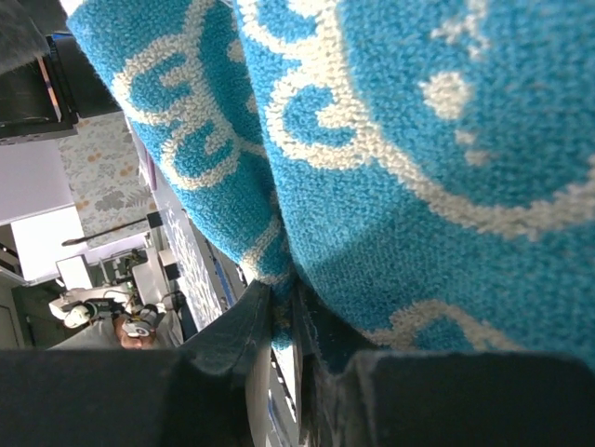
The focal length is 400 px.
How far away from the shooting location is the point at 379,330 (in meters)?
0.093

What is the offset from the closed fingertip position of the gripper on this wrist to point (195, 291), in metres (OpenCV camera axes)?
(-0.135, 0.074, 0.401)

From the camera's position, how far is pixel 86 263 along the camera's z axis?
8.342ft

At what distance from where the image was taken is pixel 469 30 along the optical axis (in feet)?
0.169

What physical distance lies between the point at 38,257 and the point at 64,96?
280.0 centimetres

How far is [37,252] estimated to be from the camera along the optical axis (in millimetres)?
2594

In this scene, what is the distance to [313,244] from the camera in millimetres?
96

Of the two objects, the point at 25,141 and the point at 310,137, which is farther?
the point at 25,141

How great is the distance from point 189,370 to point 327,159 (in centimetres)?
5.4

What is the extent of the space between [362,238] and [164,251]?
2.622 feet

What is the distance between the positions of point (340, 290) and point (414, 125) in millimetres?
46

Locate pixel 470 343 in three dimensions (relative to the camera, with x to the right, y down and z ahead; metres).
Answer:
(0.032, 0.022, 0.075)

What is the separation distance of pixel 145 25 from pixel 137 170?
6.982ft

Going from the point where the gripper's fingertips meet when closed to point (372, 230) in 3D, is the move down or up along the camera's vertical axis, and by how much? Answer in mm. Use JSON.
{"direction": "up", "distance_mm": 18}

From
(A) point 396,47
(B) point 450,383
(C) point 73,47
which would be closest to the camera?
(B) point 450,383

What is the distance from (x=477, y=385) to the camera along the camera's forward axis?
0.032 meters

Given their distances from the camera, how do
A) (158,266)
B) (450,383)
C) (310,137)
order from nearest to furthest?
(450,383) < (310,137) < (158,266)

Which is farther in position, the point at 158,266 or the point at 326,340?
the point at 158,266

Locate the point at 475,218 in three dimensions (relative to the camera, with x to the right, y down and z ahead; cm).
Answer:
(2.7, -0.1, 6.1)

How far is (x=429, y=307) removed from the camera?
0.078 metres

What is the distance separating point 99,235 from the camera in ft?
6.481

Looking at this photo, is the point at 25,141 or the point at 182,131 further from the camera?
the point at 25,141

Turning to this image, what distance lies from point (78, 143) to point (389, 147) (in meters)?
2.272

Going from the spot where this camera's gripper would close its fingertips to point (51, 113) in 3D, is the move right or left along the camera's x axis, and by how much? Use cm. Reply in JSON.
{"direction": "left", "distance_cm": 18.0}

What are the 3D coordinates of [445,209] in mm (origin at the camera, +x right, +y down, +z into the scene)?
(23, -2, 64)

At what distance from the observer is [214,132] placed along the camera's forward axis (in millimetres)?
100

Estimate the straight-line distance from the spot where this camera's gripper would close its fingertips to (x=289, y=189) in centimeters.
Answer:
6.2
